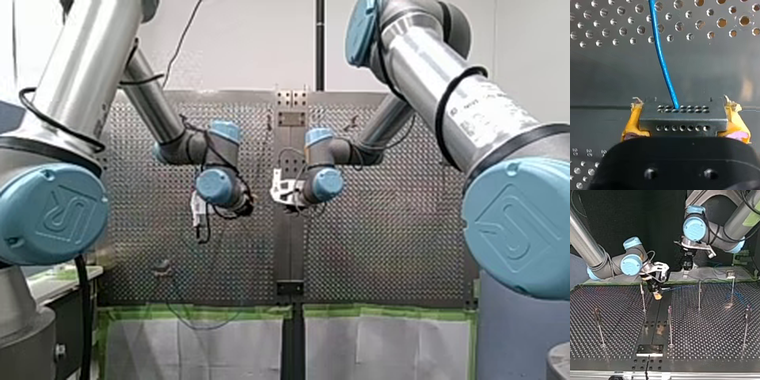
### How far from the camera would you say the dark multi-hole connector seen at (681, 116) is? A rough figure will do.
5 in.

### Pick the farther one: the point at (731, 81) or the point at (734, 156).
The point at (731, 81).

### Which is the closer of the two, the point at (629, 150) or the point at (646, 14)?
The point at (629, 150).

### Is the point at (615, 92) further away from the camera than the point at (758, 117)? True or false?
True.

